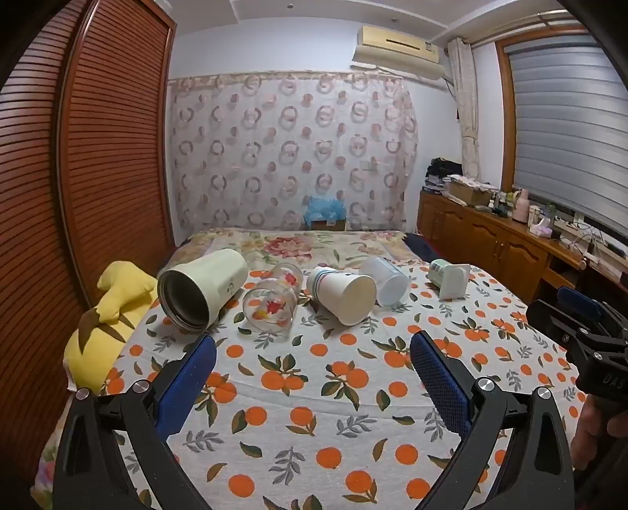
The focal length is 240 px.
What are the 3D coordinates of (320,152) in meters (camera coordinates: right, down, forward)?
(0.062, -1.037, 1.997)

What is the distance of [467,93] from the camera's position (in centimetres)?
146.4

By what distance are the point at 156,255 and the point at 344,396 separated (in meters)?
1.20

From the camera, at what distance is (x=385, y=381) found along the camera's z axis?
22.9cm

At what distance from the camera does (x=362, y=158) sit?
2.03 m

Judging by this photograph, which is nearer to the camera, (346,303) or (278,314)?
(346,303)

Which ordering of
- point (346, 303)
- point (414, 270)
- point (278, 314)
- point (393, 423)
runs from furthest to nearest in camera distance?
point (414, 270)
point (278, 314)
point (346, 303)
point (393, 423)

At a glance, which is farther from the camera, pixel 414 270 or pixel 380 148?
pixel 380 148

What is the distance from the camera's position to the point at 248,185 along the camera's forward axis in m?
2.04

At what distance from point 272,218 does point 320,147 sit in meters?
0.80

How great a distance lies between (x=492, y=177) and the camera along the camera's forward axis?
162.2cm

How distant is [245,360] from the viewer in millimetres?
254

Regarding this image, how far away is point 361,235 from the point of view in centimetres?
154.7

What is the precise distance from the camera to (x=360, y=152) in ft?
6.59

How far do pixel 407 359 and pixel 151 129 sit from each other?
4.478 feet

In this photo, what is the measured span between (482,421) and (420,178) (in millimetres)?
2548

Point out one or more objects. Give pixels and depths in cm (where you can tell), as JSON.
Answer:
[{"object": "frosted plastic cup", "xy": [387, 281], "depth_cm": 33.6}, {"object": "white paper cup", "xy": [342, 295], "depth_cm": 28.9}, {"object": "cream metal tumbler", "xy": [202, 292], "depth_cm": 25.6}, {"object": "clear glass cup", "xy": [272, 300]}, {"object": "woven cloth", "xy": [314, 412], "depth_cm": 19.8}]

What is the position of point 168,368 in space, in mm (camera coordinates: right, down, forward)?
(-54, 38, 72)
